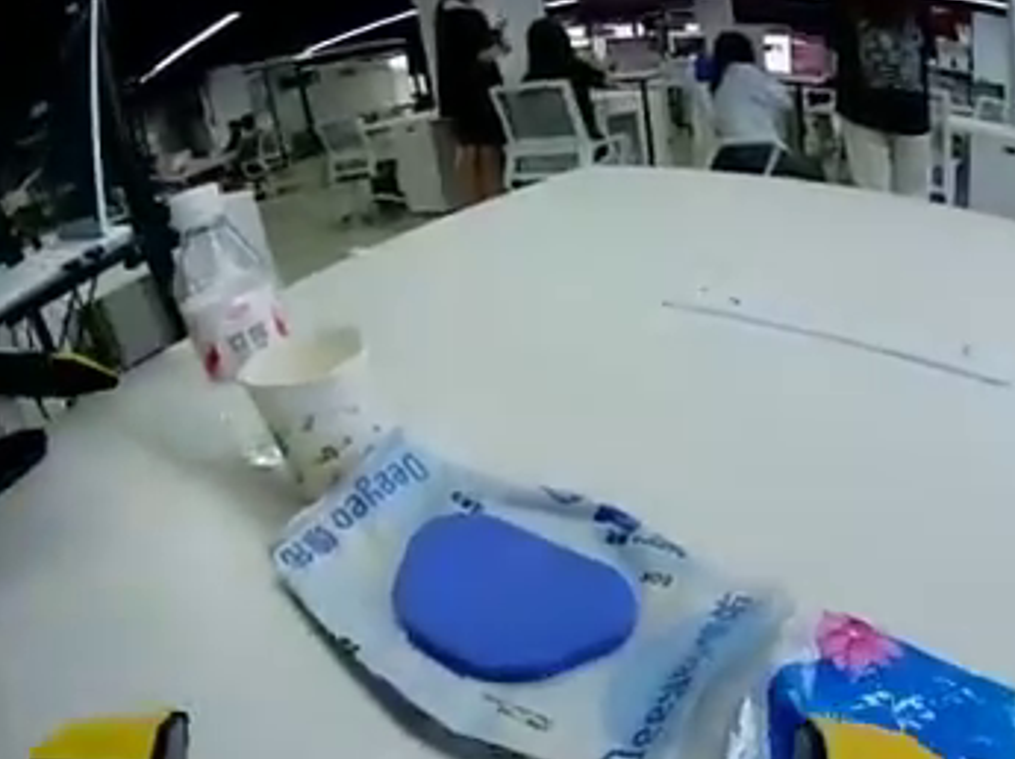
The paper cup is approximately 6 cm in width.
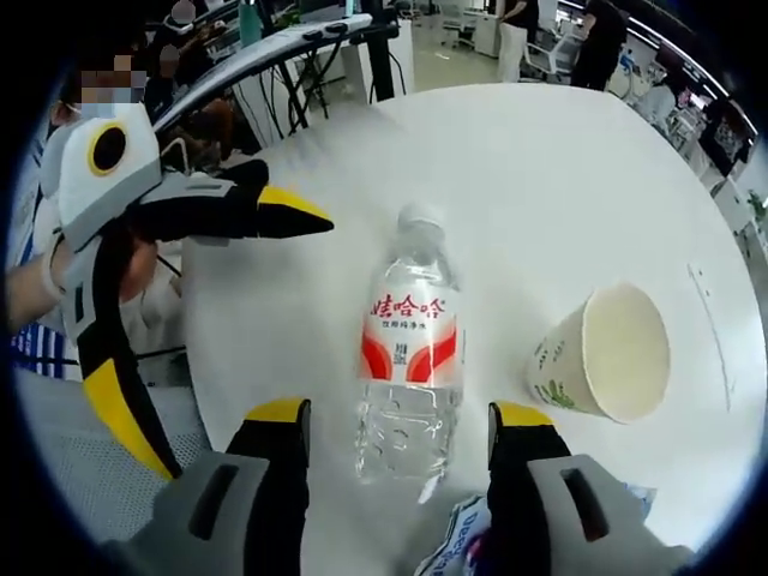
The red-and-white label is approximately 5 cm in width.
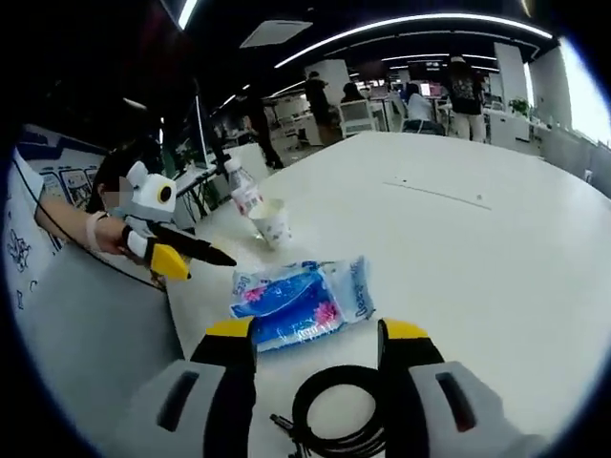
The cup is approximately 6 cm in width.
